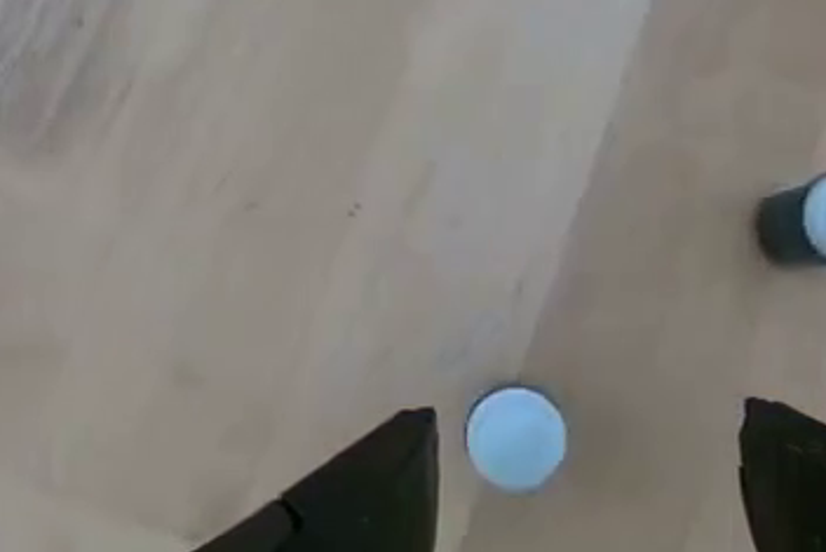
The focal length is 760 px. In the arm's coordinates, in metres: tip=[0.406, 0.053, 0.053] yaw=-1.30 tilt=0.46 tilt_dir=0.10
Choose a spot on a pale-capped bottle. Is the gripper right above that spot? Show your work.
Pale-capped bottle: pixel (512, 438)
Spot straight below the gripper: (556, 412)
Error right in the picture ≈ -0.008 m
Error up in the picture ≈ -0.004 m
Picture right, in the arm's axes = (cos(yaw), sin(yaw)) = (cos(-1.30), sin(-1.30)) = (0.267, -0.964)
Picture up, in the arm's axes = (-sin(yaw), cos(yaw)) = (0.964, 0.267)
Move = error right × picture right + error up × picture up = -0.008 × (0.267, -0.964) + (-0.004) × (0.964, 0.267) = (-0.006, 0.007) m
Goal = tip + move = (0.406, 0.053) + (-0.006, 0.007) = (0.400, 0.060) m
Length of the move = √((-0.006)² + 0.007²) = 0.009 m
Lined up (within 0.02 m)? 0.009 < 0.02, so yes
